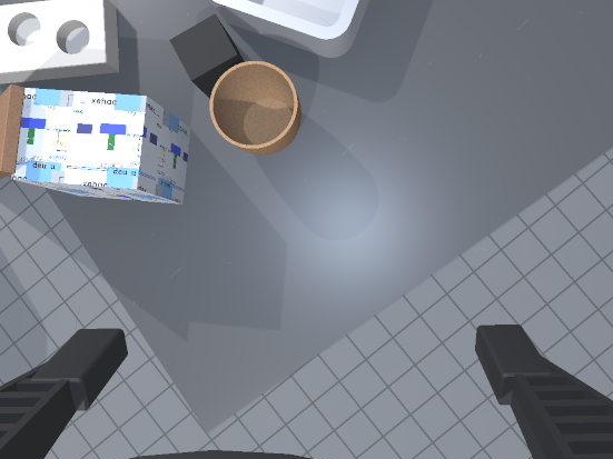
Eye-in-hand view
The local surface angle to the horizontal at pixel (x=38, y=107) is 0°.
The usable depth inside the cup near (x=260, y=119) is 4.2 cm.
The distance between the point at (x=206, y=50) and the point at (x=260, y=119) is 5.8 cm.
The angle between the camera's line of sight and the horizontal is 80°.
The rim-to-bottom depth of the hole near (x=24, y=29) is 0.8 cm.
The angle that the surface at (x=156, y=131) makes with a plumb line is 0°.
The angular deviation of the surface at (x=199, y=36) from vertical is 90°.
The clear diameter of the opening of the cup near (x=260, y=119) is 5.3 cm.
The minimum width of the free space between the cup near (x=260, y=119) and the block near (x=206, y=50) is 0.8 cm.
